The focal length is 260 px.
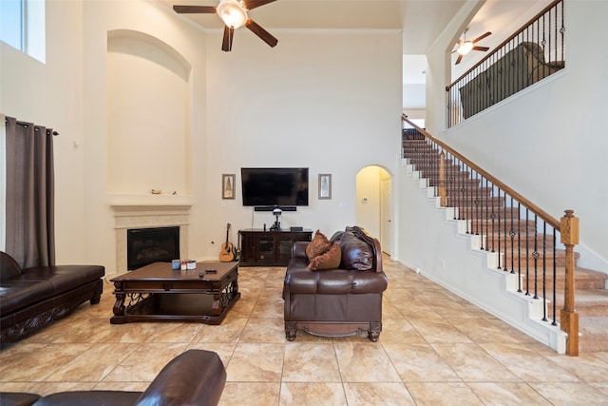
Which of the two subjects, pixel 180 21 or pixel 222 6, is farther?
pixel 180 21

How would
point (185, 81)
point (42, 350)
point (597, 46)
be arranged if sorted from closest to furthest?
1. point (42, 350)
2. point (597, 46)
3. point (185, 81)

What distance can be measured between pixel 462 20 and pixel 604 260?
5.04 metres

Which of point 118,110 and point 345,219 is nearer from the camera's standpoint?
point 118,110

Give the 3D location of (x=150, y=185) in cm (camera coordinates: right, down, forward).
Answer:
(-300, -33, 516)

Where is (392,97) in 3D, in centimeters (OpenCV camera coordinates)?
(200, -238, 596)

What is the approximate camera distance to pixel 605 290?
288 centimetres

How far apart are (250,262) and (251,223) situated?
0.90m

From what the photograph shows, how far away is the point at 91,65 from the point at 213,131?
2246mm

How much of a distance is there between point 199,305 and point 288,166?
3556mm

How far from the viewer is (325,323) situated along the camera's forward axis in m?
2.47

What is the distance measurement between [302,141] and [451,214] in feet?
11.2

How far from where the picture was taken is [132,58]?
491 centimetres

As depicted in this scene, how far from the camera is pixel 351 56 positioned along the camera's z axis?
5977mm

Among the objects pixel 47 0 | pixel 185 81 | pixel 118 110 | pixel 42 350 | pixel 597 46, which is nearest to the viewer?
pixel 42 350

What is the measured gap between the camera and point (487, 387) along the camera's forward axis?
1.86 metres

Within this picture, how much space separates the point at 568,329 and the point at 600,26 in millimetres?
3347

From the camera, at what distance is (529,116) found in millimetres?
3898

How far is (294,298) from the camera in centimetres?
245

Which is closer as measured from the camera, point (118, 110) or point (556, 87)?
point (556, 87)

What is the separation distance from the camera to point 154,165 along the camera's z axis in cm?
521

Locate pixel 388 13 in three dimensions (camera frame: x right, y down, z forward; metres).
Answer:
(1.75, -3.95, 5.52)

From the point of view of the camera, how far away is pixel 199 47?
579 centimetres
